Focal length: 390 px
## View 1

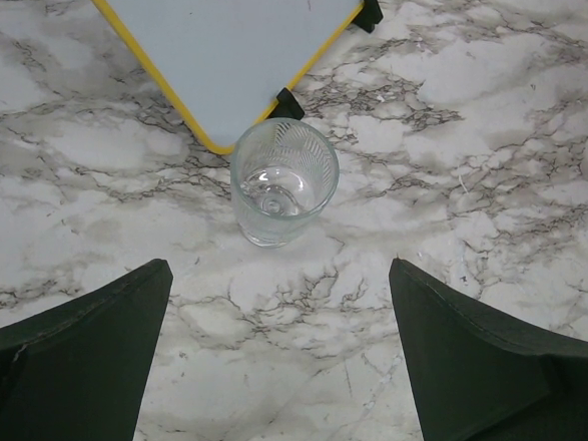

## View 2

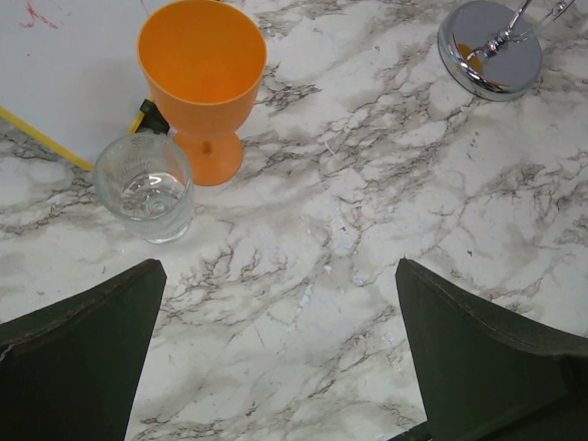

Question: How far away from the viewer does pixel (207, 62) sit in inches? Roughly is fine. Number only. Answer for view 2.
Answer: 12

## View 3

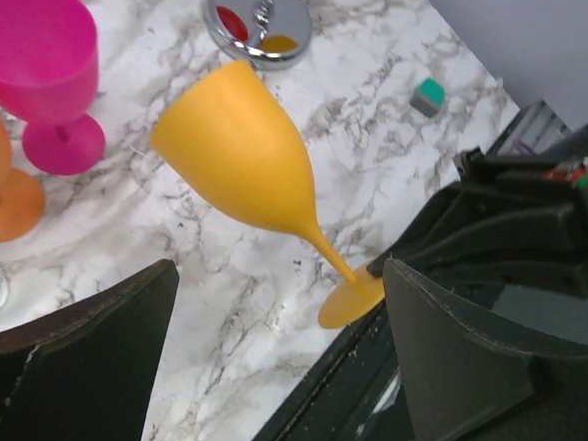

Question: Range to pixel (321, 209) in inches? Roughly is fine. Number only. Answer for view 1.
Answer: 9

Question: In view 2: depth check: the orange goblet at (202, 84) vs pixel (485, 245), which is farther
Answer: pixel (485, 245)

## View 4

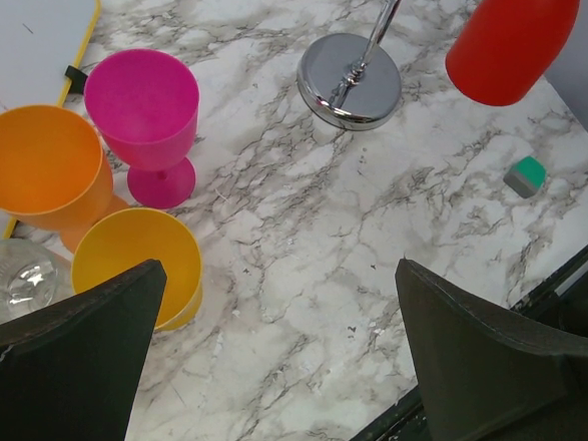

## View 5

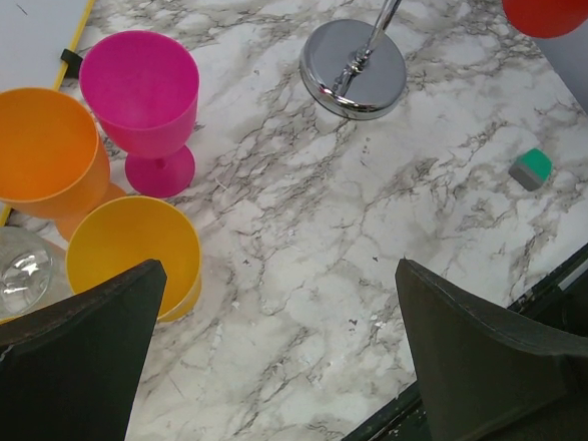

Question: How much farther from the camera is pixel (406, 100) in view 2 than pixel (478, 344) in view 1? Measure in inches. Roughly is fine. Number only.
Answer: 16

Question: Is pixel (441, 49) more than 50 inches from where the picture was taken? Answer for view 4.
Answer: no

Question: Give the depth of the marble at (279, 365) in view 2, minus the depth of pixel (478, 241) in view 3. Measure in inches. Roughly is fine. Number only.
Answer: 6

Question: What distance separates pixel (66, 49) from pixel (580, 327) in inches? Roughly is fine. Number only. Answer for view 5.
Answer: 26

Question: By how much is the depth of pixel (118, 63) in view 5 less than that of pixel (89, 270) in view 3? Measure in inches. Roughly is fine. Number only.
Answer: 3

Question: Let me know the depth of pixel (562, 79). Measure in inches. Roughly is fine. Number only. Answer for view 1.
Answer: 18

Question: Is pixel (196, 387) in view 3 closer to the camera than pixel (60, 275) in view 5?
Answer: no

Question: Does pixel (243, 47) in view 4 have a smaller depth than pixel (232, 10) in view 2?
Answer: no

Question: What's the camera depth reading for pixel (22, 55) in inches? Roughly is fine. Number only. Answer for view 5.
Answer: 15

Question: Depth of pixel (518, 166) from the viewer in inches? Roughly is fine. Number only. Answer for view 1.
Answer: 16

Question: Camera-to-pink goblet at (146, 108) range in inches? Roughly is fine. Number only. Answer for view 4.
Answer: 14

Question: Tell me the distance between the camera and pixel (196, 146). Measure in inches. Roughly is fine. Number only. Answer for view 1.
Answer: 14

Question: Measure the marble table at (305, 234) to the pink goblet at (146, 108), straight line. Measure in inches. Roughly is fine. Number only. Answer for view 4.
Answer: 9

